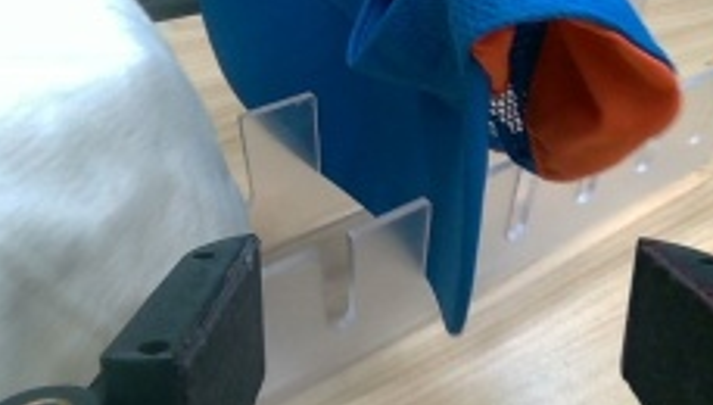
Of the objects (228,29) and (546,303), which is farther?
(546,303)

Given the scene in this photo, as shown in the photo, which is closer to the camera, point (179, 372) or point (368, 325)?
point (179, 372)

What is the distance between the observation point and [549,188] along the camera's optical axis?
0.238 metres

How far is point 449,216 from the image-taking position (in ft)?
0.593

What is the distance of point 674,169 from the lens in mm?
301

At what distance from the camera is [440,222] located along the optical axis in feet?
0.627

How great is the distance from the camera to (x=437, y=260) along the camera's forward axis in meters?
0.201

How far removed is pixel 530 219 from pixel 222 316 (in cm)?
18.0

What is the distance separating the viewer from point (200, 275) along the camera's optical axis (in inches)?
3.50

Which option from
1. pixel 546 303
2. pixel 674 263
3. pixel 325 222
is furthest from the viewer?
pixel 325 222

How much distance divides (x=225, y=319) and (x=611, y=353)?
0.199 meters

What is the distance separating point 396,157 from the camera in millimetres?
212

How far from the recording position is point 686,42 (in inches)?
17.23

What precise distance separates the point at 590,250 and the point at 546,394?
7.9cm

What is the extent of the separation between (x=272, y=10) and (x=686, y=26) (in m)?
0.345

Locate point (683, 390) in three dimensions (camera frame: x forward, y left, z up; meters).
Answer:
(0.087, -0.043, -0.025)

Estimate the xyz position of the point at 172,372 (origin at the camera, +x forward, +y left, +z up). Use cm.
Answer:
(6.8, 1.9, -1.7)

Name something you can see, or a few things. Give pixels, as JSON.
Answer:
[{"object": "clear slotted acrylic rack", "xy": [375, 275]}]
